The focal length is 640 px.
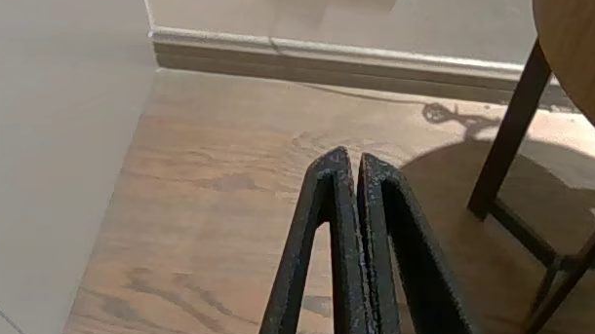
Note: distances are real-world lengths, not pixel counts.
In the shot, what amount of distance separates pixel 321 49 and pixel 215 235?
1.375 ft

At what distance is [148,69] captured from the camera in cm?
118.8

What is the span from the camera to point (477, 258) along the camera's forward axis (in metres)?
1.040

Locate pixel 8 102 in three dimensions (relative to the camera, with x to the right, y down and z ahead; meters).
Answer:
(-0.326, -0.072, 0.723)

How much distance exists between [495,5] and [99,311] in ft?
2.736

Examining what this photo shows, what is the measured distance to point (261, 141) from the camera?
115.6 centimetres

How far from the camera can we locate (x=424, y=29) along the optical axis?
1156mm

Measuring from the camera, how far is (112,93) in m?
1.028

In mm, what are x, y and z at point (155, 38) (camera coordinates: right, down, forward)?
(-264, -240, 1203)

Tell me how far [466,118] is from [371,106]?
18.7 cm

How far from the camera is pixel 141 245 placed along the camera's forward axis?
3.426ft

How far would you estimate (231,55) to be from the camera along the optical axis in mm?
1241

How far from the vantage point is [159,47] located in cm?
123.0

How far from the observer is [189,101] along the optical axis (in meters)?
1.226

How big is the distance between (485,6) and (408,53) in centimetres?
16.3

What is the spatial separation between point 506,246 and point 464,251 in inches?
2.81

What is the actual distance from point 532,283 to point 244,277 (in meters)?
0.461

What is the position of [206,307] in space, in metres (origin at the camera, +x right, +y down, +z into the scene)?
(-0.136, 0.211, 0.948)
